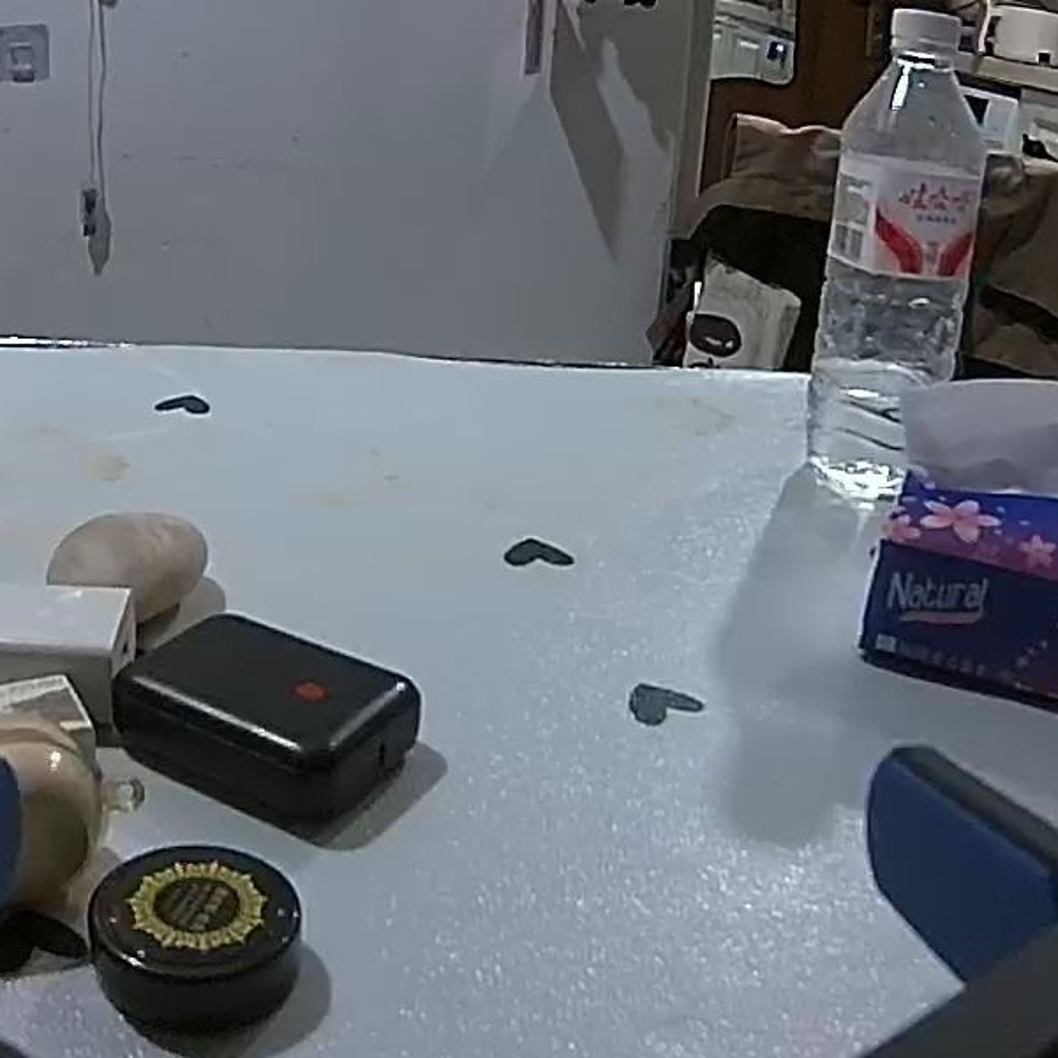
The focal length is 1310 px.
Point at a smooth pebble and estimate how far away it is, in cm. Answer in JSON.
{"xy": [126, 559], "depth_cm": 42.8}
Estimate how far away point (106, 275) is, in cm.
128.2
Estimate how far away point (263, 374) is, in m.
0.70
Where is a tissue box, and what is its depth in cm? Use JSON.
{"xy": [1037, 602], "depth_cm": 40.6}
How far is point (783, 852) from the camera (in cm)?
34.0
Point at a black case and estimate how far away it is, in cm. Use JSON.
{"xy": [268, 716], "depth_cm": 34.7}
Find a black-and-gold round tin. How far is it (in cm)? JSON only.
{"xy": [193, 931], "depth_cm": 27.2}
